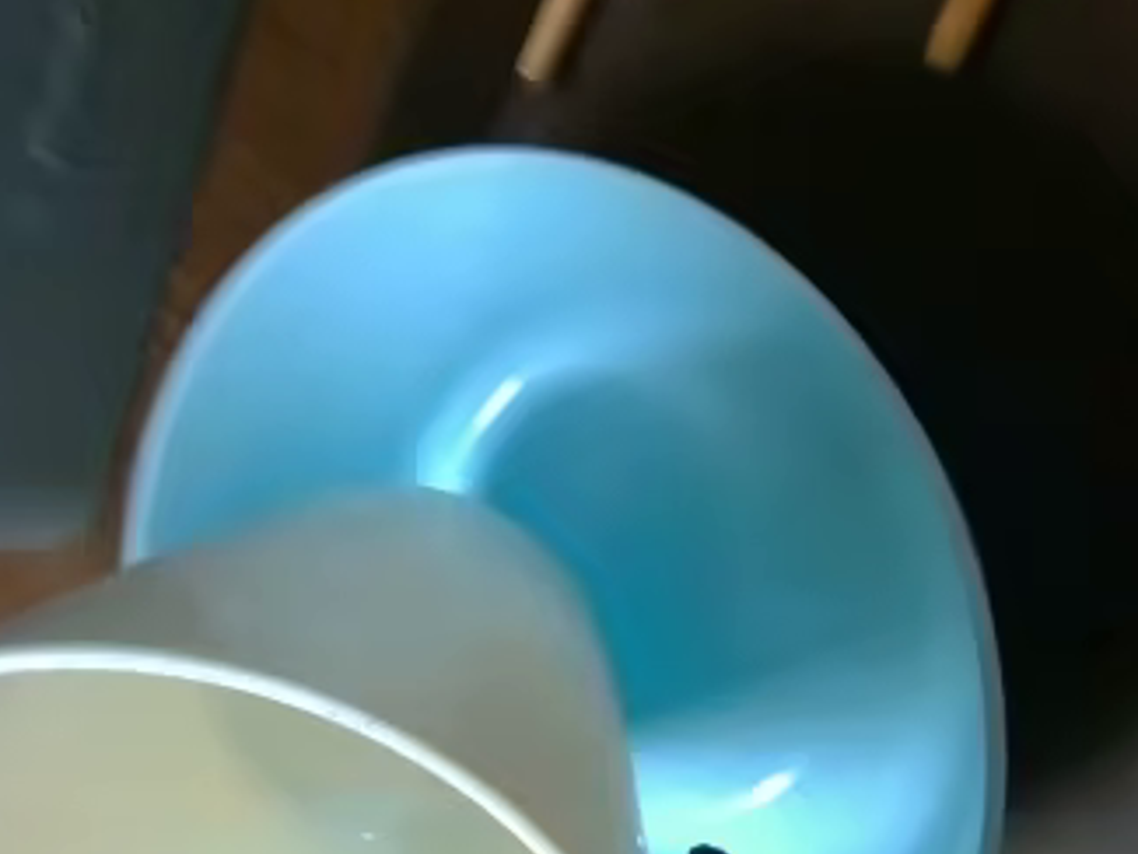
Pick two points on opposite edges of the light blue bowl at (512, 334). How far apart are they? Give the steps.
True size ≈ 11.1 cm
Edge pixels: (247, 260), (999, 797)
Apparent size = √((999 - 247)² + (797 - 260)²) = 924 px
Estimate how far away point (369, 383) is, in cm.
15.7
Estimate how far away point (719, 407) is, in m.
0.153
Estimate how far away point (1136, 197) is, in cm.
13.1
